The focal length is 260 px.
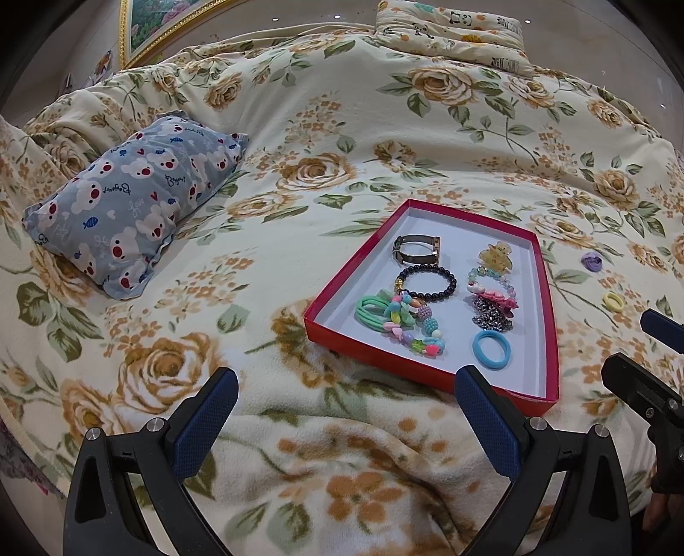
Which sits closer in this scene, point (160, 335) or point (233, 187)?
point (160, 335)

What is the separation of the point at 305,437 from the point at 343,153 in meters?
0.588

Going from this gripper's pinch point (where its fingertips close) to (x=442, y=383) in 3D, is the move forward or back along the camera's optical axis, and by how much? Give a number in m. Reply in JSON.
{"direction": "forward", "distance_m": 0.039}

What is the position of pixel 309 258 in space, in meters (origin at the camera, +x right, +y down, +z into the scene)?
(-0.048, -0.045, 0.339)

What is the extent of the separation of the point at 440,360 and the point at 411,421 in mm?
60

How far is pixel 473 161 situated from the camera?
530 mm

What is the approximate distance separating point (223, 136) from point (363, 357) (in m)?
0.708

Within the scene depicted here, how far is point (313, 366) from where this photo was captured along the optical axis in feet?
0.741

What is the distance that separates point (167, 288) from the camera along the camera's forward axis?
1.142 feet

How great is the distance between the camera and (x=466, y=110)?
478 mm

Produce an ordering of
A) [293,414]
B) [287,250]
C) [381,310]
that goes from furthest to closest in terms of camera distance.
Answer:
1. [287,250]
2. [381,310]
3. [293,414]

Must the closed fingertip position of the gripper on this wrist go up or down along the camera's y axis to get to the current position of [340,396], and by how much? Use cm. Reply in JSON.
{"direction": "down", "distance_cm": 4.8}

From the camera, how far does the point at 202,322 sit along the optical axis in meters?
0.284

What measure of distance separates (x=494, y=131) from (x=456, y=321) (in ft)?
1.824

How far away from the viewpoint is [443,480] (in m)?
0.127

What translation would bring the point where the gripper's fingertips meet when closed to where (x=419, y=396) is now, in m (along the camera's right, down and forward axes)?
(0.055, 0.042, 0.051)

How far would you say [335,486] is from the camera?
13.8cm

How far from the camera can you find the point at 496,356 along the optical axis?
199 millimetres

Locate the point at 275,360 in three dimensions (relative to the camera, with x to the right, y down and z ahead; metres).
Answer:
(-0.066, 0.062, 0.232)

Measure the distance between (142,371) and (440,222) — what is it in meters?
0.466

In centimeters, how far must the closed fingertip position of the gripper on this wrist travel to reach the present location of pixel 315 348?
10.3

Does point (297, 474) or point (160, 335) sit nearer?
point (297, 474)

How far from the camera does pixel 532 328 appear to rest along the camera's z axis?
8.56 inches

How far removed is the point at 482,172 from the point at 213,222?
64.0 cm

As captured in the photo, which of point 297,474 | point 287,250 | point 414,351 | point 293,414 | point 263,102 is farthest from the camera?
point 263,102

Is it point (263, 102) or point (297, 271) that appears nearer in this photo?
point (297, 271)

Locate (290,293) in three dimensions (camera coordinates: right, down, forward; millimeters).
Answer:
(-63, 1, 290)
